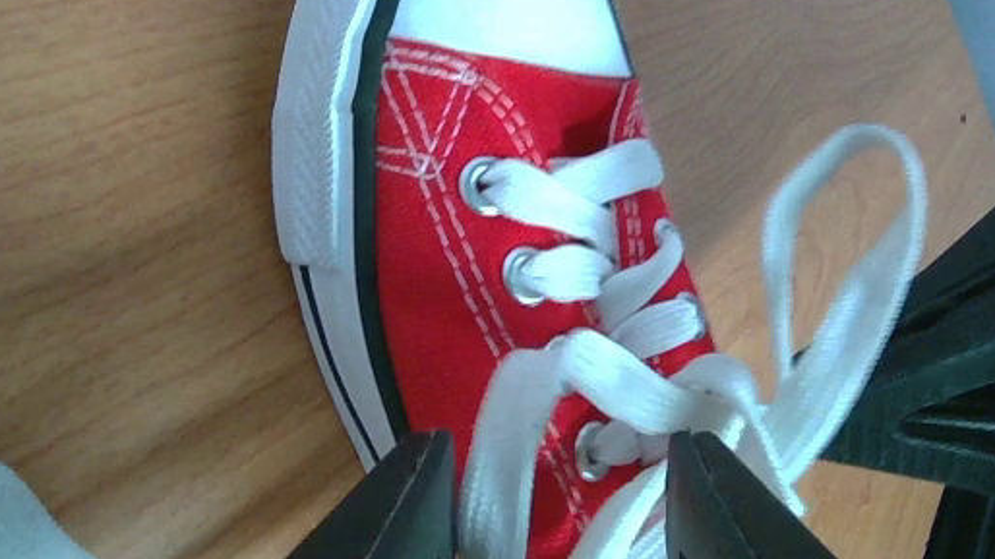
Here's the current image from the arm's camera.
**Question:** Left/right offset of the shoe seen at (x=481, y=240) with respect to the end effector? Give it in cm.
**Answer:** Estimate: 1.3 centimeters left.

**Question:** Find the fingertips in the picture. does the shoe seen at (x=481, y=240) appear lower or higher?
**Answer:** In the picture, the shoe seen at (x=481, y=240) appears higher than the fingertips.

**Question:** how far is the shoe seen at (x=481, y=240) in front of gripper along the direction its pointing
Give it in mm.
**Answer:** 37 millimeters or so.

